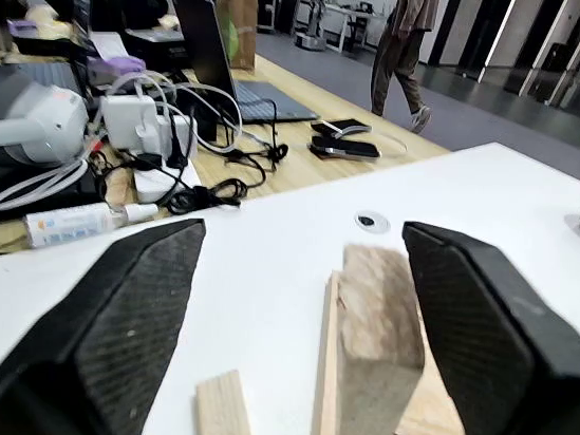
Which of the surface at 339,175 and the surface at 104,365 is the camera farther from? Answer in JSON.
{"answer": "surface at 339,175"}
The surface at 395,137 nearer to the lens than the surface at 481,336? Answer in JSON.
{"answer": false}
Tell me how far into the scene the surface at 113,279 sits, measured from the camera. I need it in m. Answer in JSON.
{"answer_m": 0.062}
Give me the direct distance from the surface at 162,260 to the surface at 339,175. I need it in m. Answer in JSON.
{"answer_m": 0.598}
